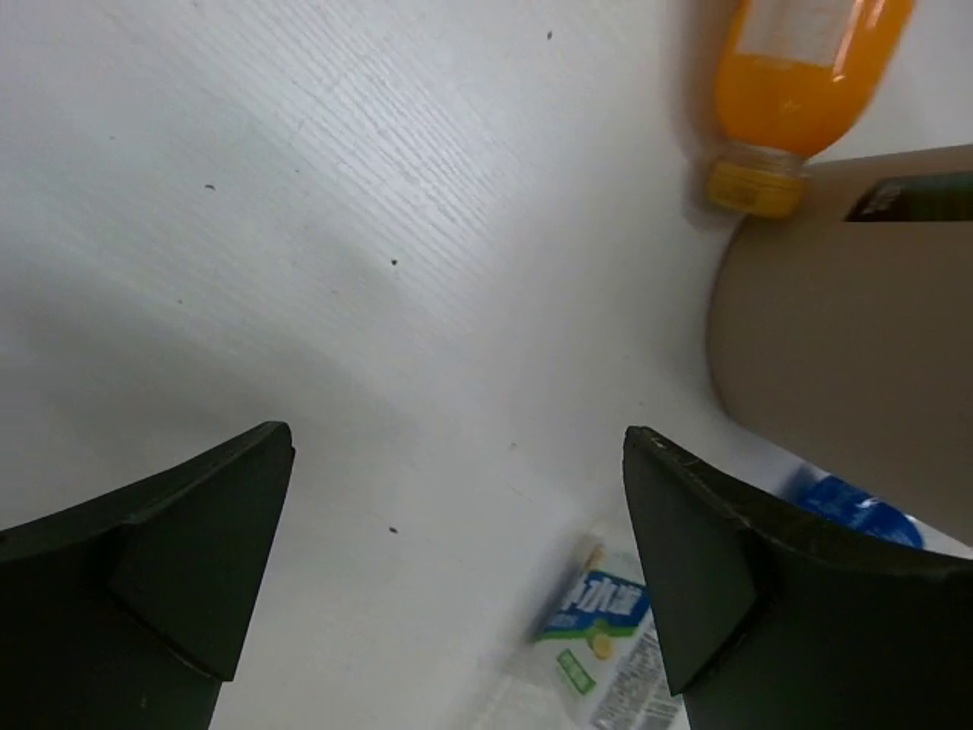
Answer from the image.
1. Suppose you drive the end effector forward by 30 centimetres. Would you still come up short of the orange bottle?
No
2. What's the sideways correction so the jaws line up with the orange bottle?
12.8 centimetres to the right
